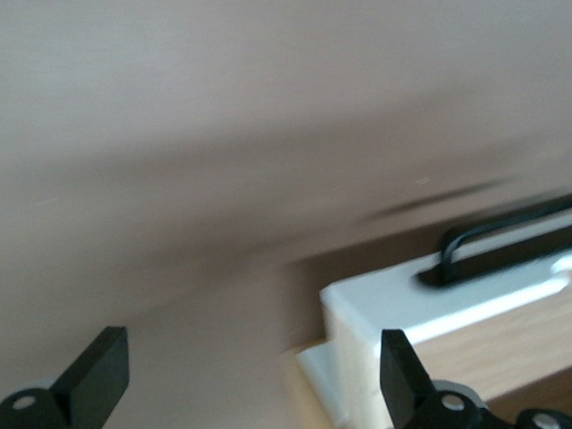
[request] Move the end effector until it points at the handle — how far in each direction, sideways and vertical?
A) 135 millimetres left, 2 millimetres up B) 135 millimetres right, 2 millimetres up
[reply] B
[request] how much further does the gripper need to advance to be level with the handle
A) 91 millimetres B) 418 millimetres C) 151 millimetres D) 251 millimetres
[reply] C
